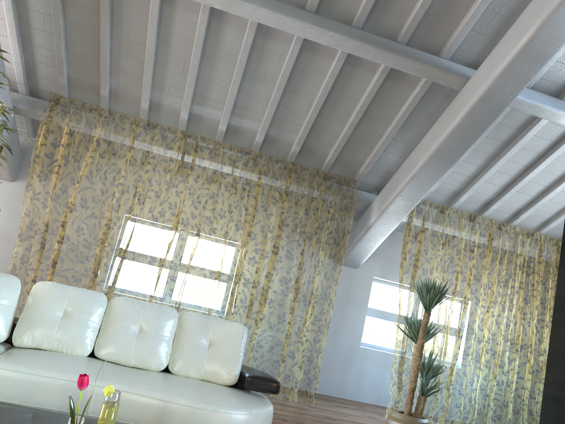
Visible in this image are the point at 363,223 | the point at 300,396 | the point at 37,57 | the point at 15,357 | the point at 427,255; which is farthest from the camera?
the point at 427,255

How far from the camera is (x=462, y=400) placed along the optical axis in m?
11.0

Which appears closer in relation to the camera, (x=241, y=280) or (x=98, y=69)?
(x=98, y=69)

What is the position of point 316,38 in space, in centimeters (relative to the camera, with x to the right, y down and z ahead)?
(29, -146, 413)

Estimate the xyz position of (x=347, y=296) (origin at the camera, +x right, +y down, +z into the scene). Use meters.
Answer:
(0.86, 1.11, 6.44)

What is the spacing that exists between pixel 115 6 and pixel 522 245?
1737cm

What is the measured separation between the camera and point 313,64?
15.3ft

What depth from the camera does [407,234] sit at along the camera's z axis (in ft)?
54.6

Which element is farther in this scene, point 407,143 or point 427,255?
point 427,255

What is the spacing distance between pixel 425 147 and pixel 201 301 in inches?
284

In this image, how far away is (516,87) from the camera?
3946 mm

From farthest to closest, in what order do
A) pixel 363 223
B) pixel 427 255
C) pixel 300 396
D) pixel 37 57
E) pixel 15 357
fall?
pixel 427 255
pixel 300 396
pixel 363 223
pixel 37 57
pixel 15 357

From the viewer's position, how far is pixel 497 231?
1220 centimetres

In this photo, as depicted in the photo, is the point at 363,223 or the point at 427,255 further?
the point at 427,255

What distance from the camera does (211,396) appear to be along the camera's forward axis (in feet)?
9.36

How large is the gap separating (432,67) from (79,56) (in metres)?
3.40

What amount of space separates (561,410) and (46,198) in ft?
34.4

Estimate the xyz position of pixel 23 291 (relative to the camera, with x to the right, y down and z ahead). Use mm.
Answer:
(-5290, 1617, 9993)

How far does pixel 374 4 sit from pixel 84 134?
893 cm

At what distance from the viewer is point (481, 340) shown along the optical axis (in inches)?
465

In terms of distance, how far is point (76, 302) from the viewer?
3.16m

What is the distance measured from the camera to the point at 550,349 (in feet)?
15.4

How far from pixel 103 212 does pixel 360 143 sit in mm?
7517
